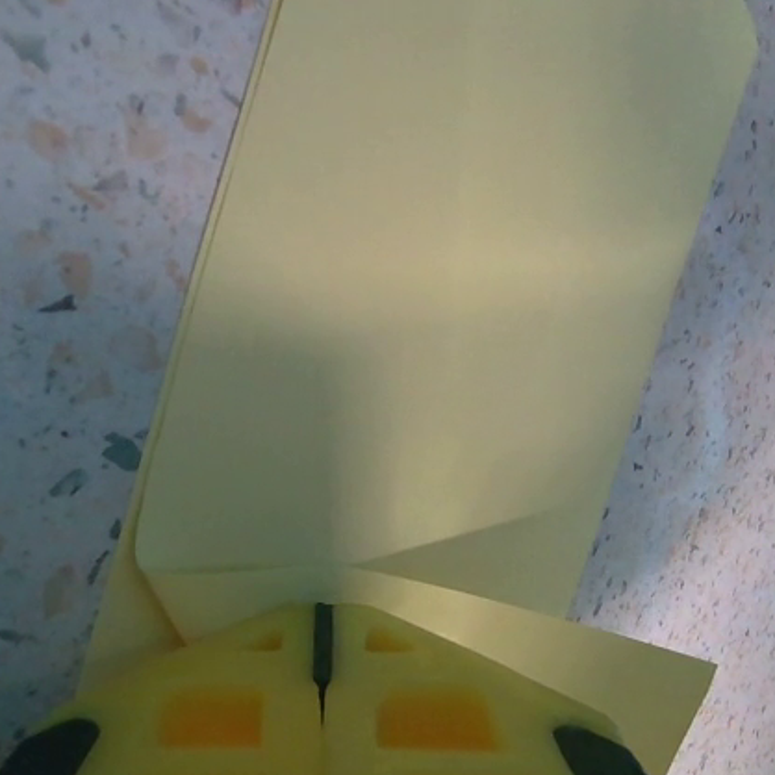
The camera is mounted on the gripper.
1. Say whether the arm needs to shift left or right to align with the smooth pale-yellow paper at (484, 125).
Measured against the claw, the smooth pale-yellow paper at (484, 125) lies right.
2. How far in the gripper's pointing direction does the smooth pale-yellow paper at (484, 125) lie beyond the fingertips? No need to be exact.
Only counting the approach direction, the smooth pale-yellow paper at (484, 125) is forward of the fingertip plane by 1 in.
